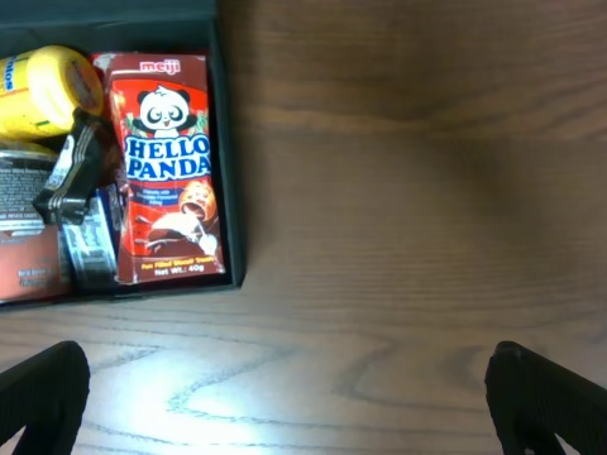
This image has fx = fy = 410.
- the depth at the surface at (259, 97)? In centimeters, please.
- 34.5 cm
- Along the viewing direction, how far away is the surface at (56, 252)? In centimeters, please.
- 27.5 cm
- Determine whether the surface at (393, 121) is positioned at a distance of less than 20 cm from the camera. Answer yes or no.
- No
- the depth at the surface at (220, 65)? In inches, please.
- 11.6 in
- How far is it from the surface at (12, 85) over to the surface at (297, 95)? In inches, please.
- 8.1 in
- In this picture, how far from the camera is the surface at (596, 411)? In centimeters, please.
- 6.6 cm
